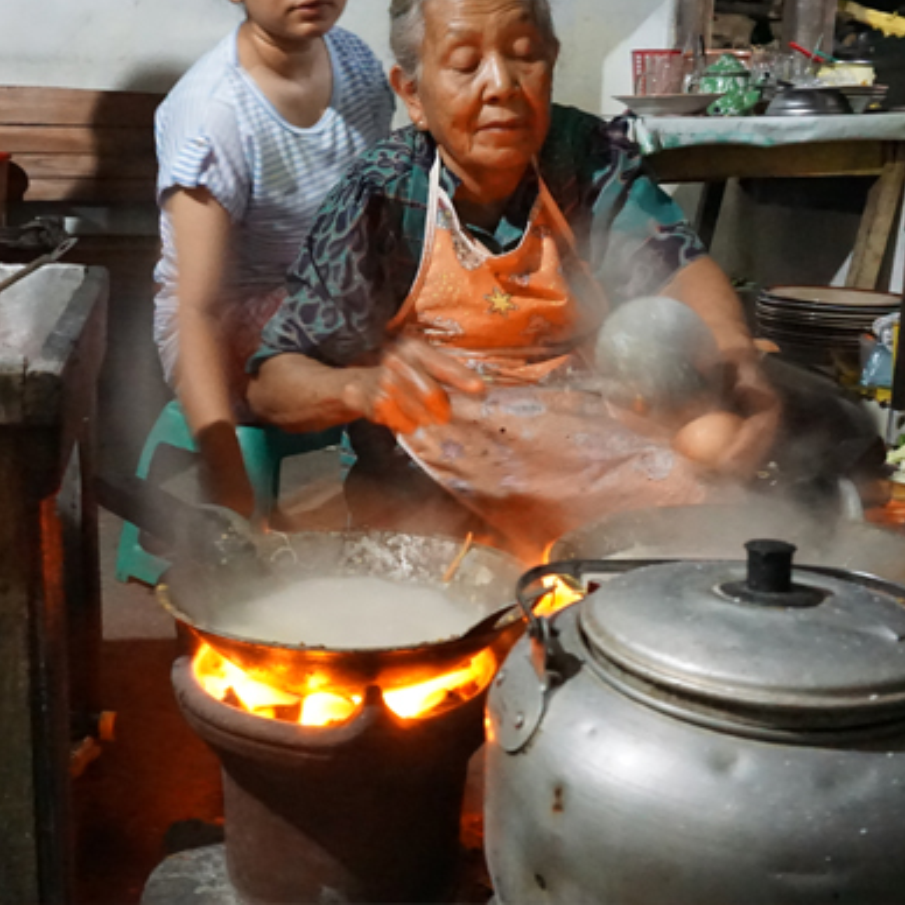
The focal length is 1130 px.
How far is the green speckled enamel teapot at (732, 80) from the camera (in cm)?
431.6
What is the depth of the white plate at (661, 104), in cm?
435.5
